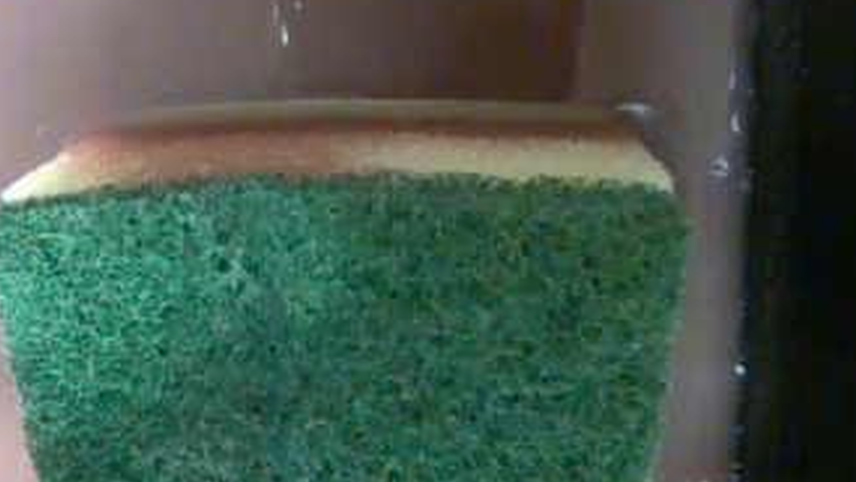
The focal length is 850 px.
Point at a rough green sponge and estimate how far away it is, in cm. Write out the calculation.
Pixel: (336, 360)
Opposite edges: (40, 476), (647, 476)
Span in pixels = 647 - 40 = 607 px
Real span ≈ 5.1 cm
Distance from the camera = focal length * real span / span in pixels = 850 * 5.1 / 607 = 7.1 cm
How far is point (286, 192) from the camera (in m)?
0.06
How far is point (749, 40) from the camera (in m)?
0.08
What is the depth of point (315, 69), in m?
0.09
